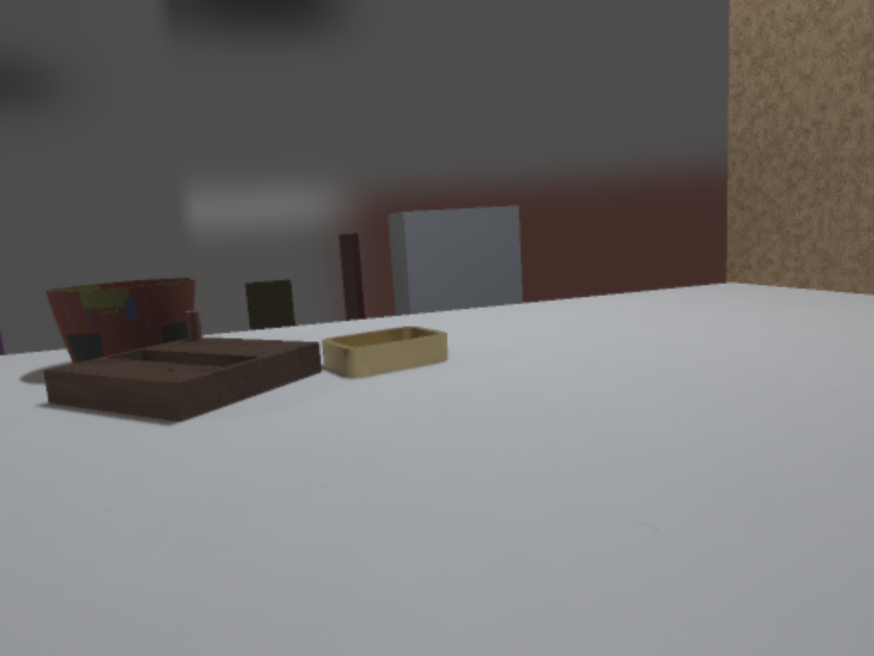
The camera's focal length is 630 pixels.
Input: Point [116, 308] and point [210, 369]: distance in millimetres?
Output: 171
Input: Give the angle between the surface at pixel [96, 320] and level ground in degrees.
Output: 80
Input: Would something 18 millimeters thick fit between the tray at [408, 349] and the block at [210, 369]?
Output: Nope
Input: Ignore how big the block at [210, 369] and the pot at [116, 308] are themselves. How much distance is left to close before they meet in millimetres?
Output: 15
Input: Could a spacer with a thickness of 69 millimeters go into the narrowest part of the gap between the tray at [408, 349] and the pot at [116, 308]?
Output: Yep
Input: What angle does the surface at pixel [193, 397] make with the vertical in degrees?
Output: 0
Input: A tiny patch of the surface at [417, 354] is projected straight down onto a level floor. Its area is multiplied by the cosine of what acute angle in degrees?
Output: 90
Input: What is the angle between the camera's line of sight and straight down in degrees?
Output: 81
